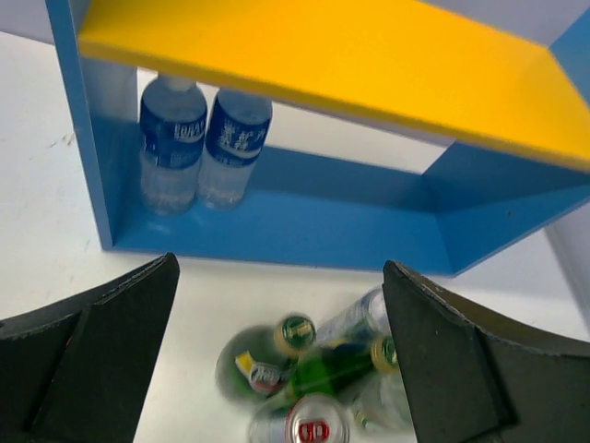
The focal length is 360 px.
Could you estimate how far the gripped can at pixel 316,419 is from the fingertips of the gripper? -> 184 mm
Exercise: find the lateral displacement from the fingertips to the Chang soda bottle at pixel 256,360. -> left by 24 mm
Looking at this photo, what's the depth of the Chang soda bottle at pixel 256,360? -> 287 mm
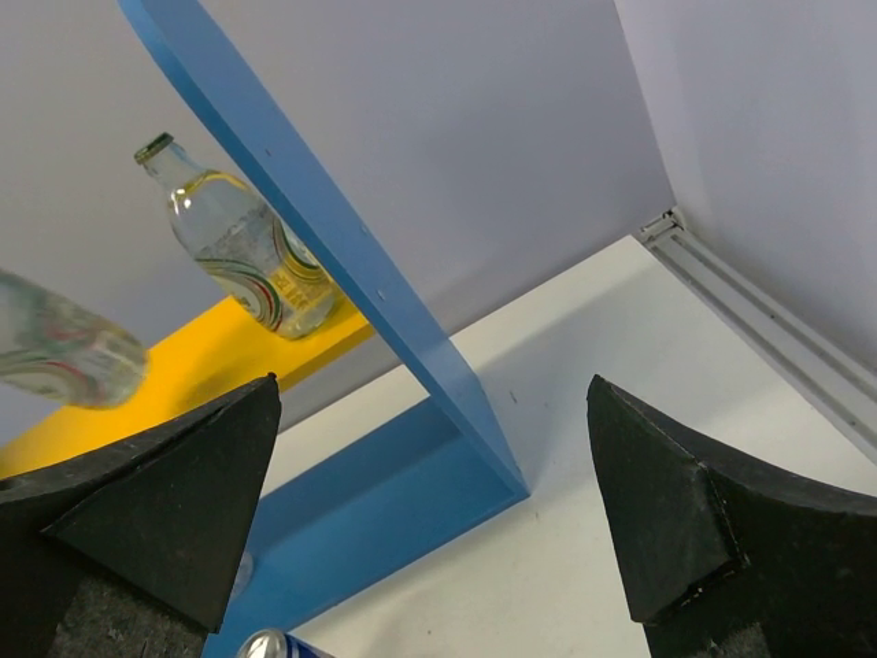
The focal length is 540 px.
Could you estimate how far the Chang soda bottle at pixel 224,225 is from the fingertips of the gripper? -> 274 mm
